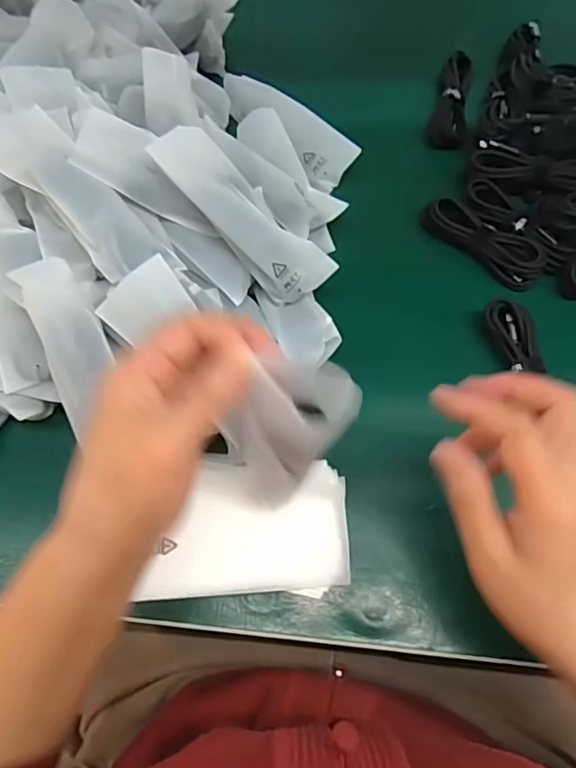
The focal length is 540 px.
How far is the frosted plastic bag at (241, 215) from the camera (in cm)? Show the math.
Edge pixels: (161, 136), (314, 290)
Actual span ≈ 16.3 cm
Span in the image = sqrt((314 - 161)^2 + (290 - 136)^2) = 217 px
Distance from the camera = focal length * actual span / span in the image = 540 * 16.3 / 217 = 40.6 cm
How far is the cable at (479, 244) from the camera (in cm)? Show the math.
Edge pixels: (430, 201), (539, 278)
Actual span ≈ 11.2 cm
Span in the image = sqrt((539 - 430)^2 + (278 - 201)^2) = 133 px
Distance from the camera = focal length * actual span / span in the image = 540 * 11.2 / 133 = 45.5 cm
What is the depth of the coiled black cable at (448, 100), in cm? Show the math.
Edge pixels: (455, 51), (446, 150)
Actual span ≈ 9.5 cm
Span in the image = sqrt((455 - 446)^2 + (150 - 51)^2) = 99 px
Distance from the camera = focal length * actual span / span in the image = 540 * 9.5 / 99 = 51.8 cm
